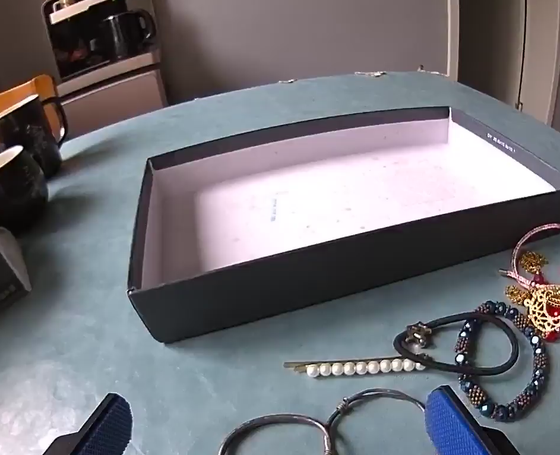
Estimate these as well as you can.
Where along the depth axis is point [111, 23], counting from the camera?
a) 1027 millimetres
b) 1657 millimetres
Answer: a
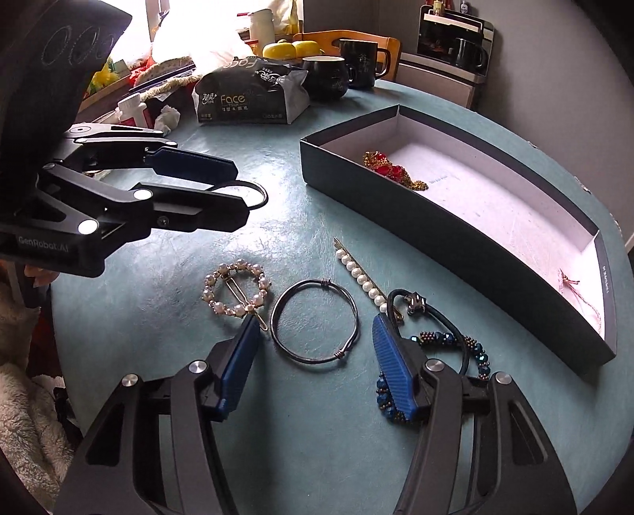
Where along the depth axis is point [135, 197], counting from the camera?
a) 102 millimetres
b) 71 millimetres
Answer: b
